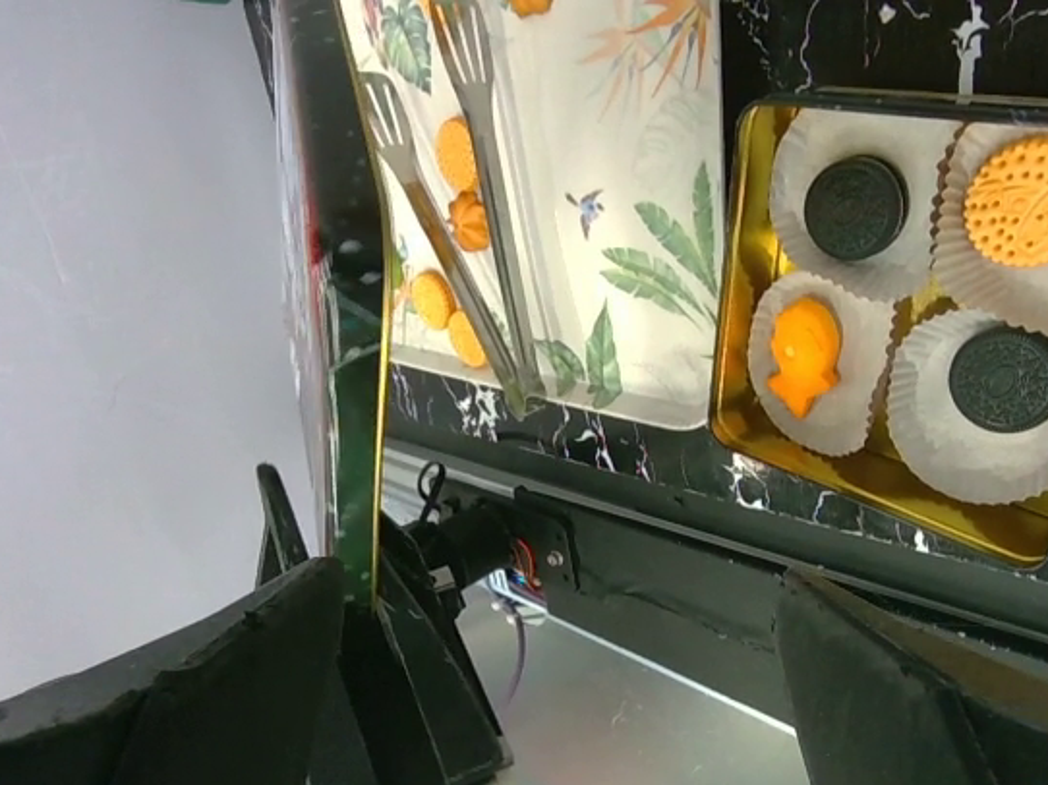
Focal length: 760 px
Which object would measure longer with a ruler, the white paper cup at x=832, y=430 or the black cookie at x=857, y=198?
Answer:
white paper cup
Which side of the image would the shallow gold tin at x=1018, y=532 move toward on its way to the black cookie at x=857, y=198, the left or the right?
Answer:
left
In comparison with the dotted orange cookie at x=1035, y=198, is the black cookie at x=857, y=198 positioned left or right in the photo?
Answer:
left
